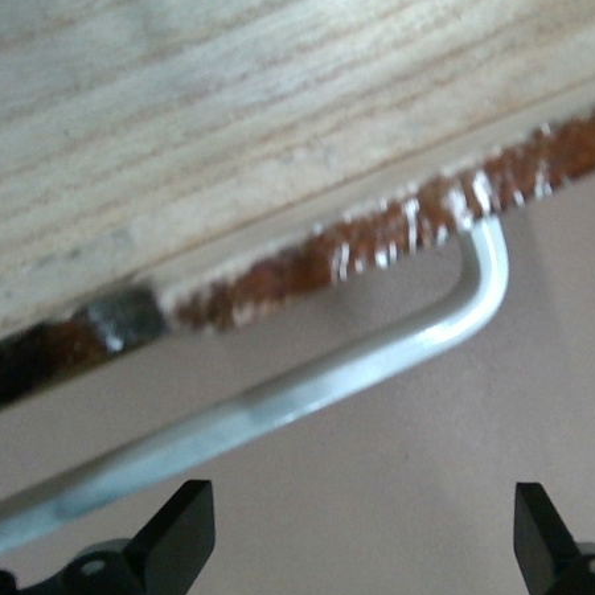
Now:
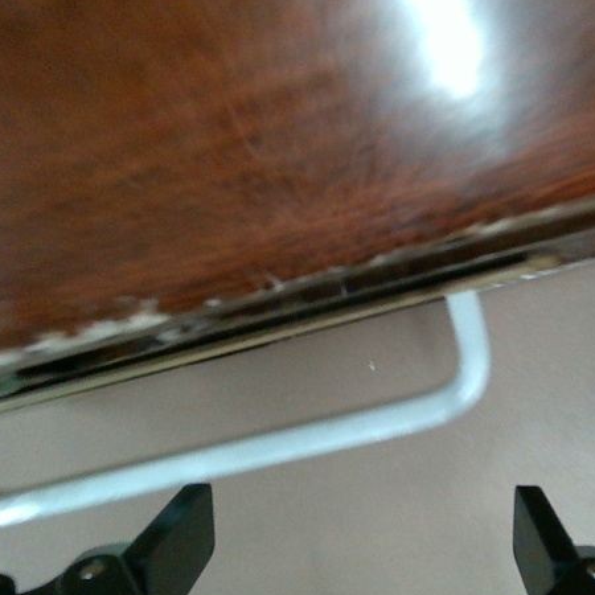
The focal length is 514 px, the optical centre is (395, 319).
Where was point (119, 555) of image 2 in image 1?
on the gripper
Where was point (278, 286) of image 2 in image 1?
moved
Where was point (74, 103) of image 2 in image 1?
out of view
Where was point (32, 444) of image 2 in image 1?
out of view
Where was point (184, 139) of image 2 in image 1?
out of view
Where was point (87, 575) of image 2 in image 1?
on the gripper
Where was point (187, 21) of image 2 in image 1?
out of view
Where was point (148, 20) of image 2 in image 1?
out of view
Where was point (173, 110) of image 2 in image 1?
out of view
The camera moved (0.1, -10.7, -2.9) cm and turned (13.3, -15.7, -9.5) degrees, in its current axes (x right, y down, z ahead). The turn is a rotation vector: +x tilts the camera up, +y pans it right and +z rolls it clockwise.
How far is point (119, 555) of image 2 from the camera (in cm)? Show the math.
In image 1: it moves with the camera, so can't triangulate
Depth by eye ≈ 11.6 cm
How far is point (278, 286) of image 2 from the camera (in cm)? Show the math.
In image 1: it moved, so can't triangulate
Depth by eye ≈ 7.8 cm
